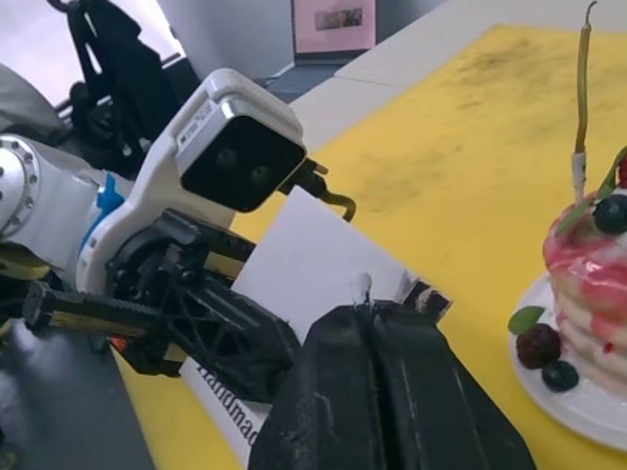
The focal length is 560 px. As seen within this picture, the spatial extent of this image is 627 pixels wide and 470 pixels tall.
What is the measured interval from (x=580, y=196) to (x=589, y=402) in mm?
83

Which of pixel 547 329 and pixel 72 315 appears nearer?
pixel 72 315

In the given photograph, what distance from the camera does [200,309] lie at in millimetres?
191

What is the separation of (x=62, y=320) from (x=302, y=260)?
3.22 inches

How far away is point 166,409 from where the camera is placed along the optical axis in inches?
13.19

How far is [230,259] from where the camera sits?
216 millimetres

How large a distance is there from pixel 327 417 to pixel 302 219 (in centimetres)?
12.8

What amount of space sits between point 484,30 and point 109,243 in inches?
23.53

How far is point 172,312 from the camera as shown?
203 mm

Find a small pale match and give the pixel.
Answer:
[362, 286]

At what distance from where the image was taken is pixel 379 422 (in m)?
0.07

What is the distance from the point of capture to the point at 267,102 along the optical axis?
22.7 centimetres

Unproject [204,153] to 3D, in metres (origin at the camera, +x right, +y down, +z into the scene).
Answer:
(-0.041, -0.030, 0.213)

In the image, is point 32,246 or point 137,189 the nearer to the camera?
point 137,189

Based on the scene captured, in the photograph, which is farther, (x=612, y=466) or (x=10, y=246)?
(x=10, y=246)

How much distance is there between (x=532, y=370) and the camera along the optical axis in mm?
239

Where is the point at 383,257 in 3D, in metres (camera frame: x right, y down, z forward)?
(0.020, 0.007, 0.159)

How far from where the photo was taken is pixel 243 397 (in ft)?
0.55
